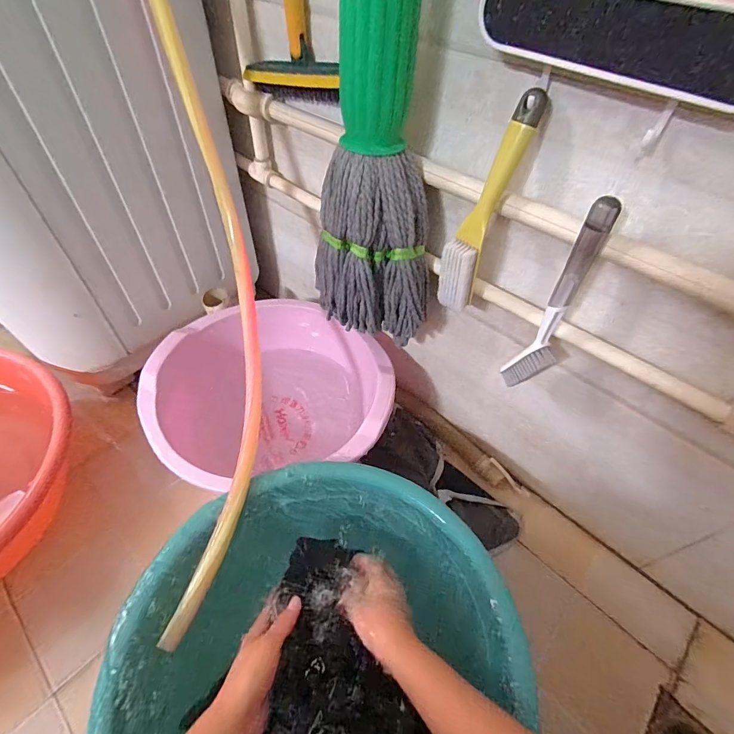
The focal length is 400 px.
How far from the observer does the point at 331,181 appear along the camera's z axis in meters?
0.468

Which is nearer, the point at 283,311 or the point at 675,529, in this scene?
the point at 675,529

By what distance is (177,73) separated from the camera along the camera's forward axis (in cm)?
48.7

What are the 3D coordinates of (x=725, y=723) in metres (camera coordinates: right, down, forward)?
(0.520, 0.518, 0.581)

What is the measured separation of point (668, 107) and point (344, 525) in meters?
0.524

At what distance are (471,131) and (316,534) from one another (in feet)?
1.671

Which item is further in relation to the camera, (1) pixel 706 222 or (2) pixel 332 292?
(2) pixel 332 292

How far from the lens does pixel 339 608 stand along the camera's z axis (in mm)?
443

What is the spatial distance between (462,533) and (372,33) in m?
0.537

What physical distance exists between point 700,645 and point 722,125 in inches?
28.94

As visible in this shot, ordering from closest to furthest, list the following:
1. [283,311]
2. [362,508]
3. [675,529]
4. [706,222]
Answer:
[706,222]
[362,508]
[675,529]
[283,311]

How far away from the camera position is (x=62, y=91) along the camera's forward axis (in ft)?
1.553

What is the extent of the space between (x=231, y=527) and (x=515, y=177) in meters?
0.518

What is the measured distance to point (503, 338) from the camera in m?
0.578

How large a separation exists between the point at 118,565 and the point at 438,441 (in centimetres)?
63.4

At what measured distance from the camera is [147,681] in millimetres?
398

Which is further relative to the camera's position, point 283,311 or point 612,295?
point 283,311

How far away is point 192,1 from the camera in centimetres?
51.9

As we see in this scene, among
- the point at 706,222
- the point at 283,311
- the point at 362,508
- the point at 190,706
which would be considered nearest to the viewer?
the point at 706,222

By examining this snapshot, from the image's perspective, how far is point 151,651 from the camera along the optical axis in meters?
0.411

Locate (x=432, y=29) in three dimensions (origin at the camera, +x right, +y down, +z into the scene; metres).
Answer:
(0.067, -0.344, 0.408)

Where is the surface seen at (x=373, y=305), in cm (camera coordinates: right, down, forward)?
(0.9, -8.4, 54.7)

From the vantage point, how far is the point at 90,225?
57.1 cm
